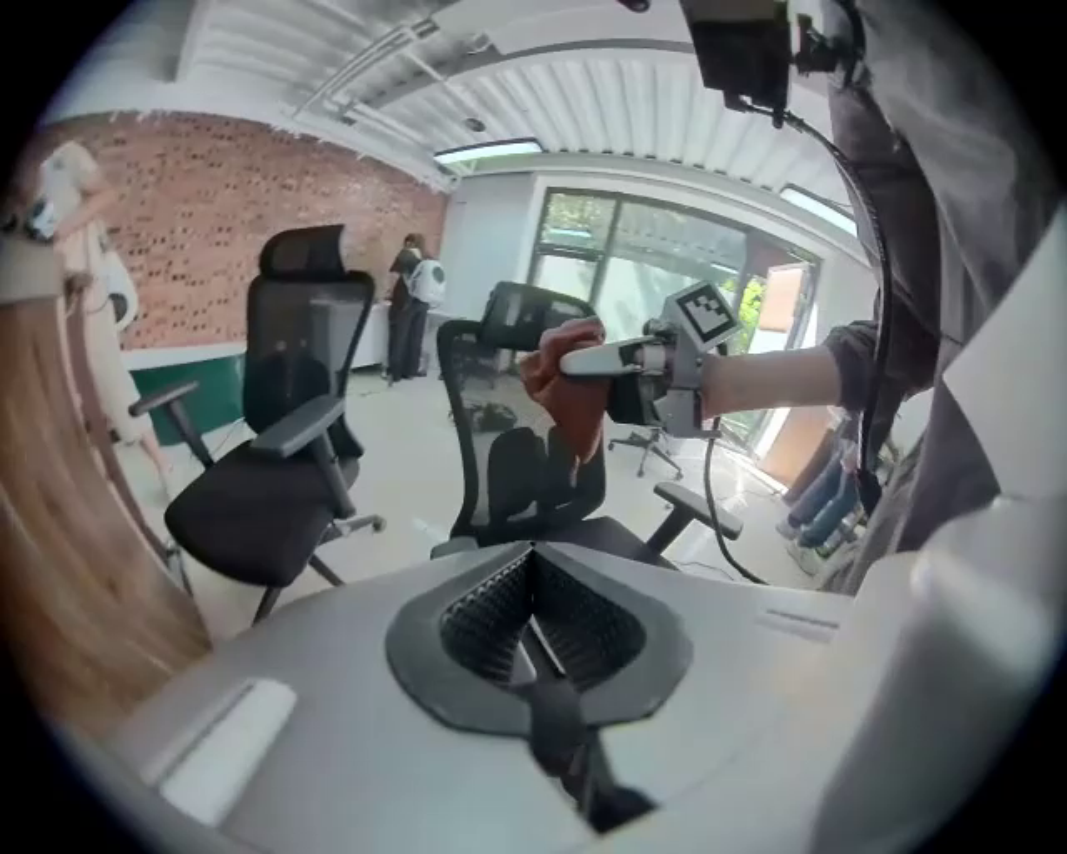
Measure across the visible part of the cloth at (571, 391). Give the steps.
Real size ~ 8.3 cm
Edges: (531, 396), (609, 388)
Apparent size = sqrt((609 - 531)**2 + (396 - 388)**2) = 78 px
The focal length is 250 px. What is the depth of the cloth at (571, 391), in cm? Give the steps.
Distance = focal length * real size / apparent size = 250 * 8.3 / 78 = 26.6 cm
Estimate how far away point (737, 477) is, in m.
2.091
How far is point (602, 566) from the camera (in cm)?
8.1
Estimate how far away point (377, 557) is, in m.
0.841
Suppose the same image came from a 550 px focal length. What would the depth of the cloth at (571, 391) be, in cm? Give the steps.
Distance = focal length * real size / apparent size = 550 * 8.3 / 78 = 58.5 cm
